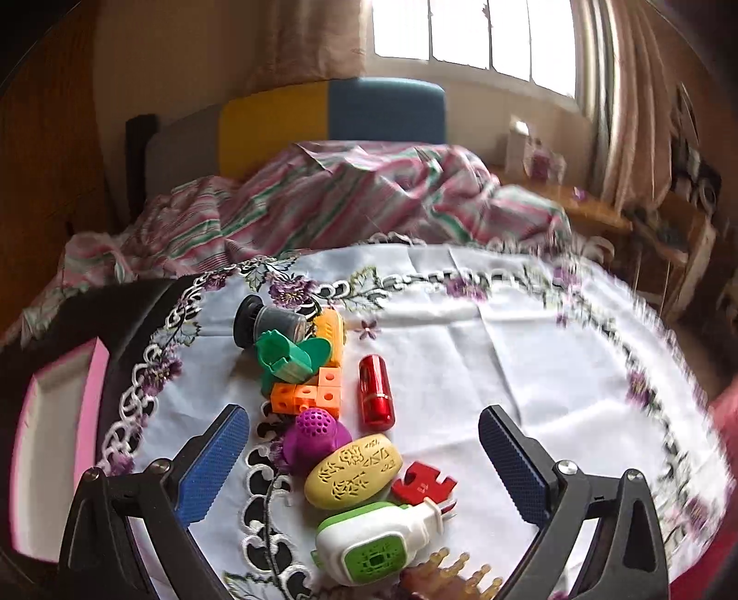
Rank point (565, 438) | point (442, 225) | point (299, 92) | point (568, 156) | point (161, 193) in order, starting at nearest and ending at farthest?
point (565, 438) < point (442, 225) < point (299, 92) < point (161, 193) < point (568, 156)

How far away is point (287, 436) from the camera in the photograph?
21.9cm

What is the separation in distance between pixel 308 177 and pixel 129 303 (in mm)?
452

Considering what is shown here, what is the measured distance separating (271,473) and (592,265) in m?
0.618

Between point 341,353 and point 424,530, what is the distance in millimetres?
177

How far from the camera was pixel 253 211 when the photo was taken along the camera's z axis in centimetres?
59.7

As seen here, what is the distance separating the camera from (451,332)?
308mm

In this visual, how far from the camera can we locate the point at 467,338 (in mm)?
300

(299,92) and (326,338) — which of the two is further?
(299,92)

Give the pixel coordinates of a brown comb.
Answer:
[443,582]

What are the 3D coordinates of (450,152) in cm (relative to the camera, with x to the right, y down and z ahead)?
(19.4, -37.4, 52.1)

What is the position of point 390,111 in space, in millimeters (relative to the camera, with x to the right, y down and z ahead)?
(88, -651, 698)

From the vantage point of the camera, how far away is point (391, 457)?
0.189m

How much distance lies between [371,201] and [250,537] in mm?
510

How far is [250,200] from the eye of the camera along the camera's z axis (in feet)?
1.980

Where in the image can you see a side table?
(600,217)

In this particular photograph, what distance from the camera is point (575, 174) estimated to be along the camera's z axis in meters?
0.980

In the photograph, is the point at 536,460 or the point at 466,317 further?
the point at 466,317

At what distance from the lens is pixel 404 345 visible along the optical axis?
299mm

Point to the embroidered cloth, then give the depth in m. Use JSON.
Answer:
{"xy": [508, 351], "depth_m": 0.282}
